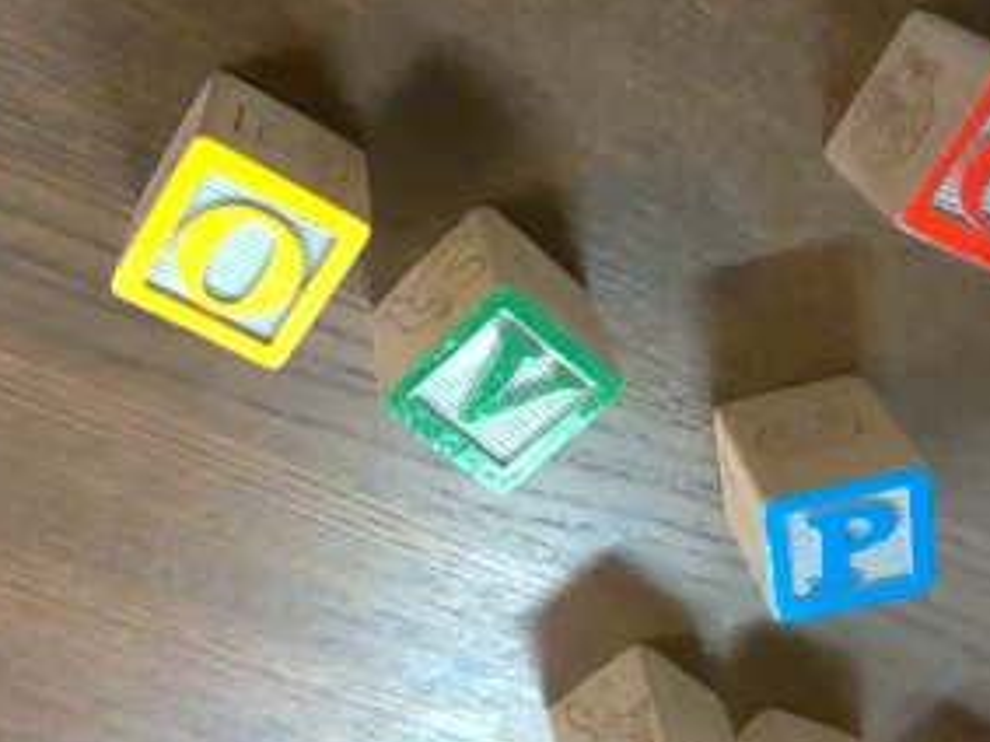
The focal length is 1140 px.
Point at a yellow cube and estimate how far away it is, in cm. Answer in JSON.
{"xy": [250, 229], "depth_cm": 17.1}
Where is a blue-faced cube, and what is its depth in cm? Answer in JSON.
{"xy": [827, 481], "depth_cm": 20.0}
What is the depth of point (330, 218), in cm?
17.1
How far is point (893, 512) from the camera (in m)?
0.201
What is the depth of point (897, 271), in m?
0.215
